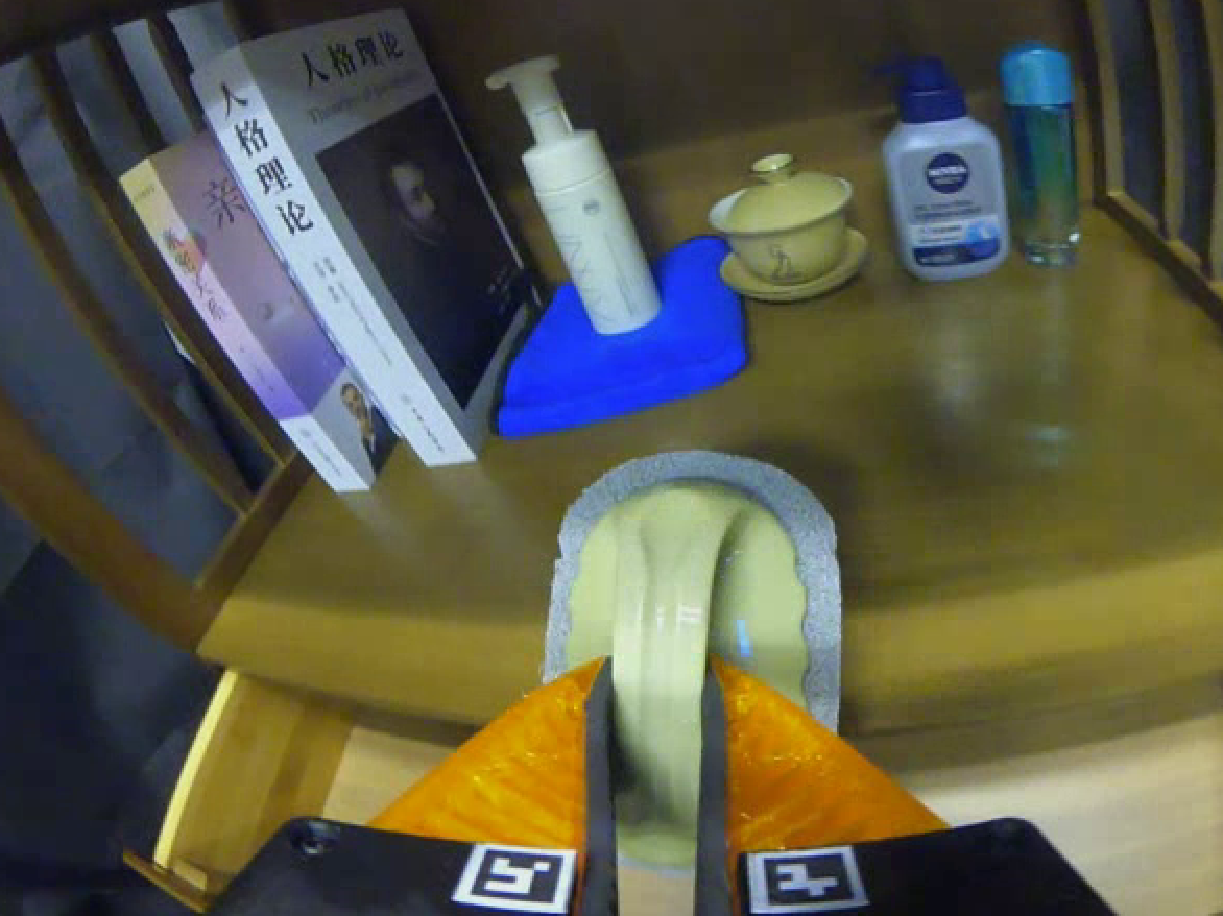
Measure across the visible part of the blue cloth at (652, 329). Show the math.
Physical span ≈ 13.0 cm
Edge pixels: (507, 378), (739, 301)
Span in the image = sqrt((739 - 507)^2 + (378 - 301)^2) = 244 px
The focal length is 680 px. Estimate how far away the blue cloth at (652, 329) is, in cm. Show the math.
Distance from the camera = focal length * physical span / span in the image = 680 * 13.0 / 244 = 36.2 cm
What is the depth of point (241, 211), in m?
0.279
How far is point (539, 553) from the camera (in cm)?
27.7
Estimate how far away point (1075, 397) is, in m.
0.254
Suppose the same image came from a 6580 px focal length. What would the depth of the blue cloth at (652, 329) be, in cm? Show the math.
Distance from the camera = focal length * physical span / span in the image = 6580 * 13.0 / 244 = 350.6 cm
